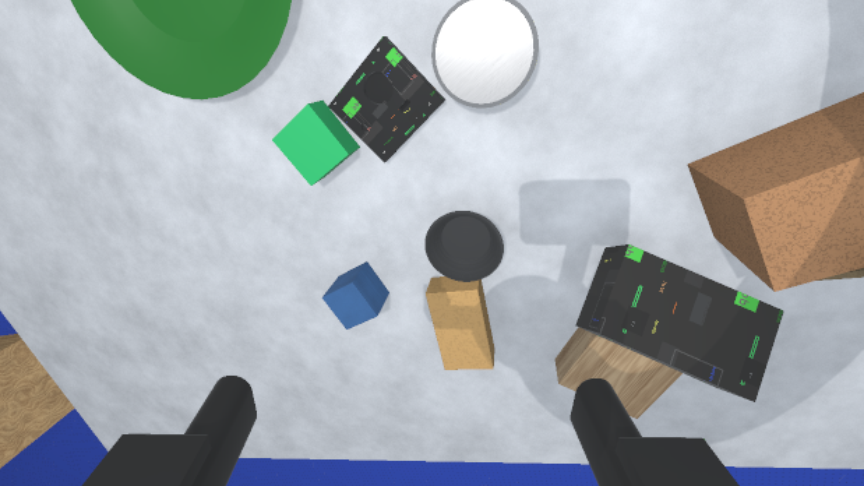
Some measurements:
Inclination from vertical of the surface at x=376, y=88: 90 deg
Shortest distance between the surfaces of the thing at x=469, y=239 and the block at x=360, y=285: 78 millimeters
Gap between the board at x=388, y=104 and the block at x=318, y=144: 5 millimeters
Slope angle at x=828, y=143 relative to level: 90 deg
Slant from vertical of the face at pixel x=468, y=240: 90 deg
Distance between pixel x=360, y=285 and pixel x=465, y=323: 120 millimeters
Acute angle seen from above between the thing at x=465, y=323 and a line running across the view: 78 deg
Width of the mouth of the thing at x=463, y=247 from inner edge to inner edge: 77 millimeters
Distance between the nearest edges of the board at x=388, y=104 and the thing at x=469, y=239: 77 millimeters
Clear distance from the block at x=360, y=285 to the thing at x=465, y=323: 55 millimeters
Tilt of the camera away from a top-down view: 28 deg
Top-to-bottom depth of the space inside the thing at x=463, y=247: 21 millimeters
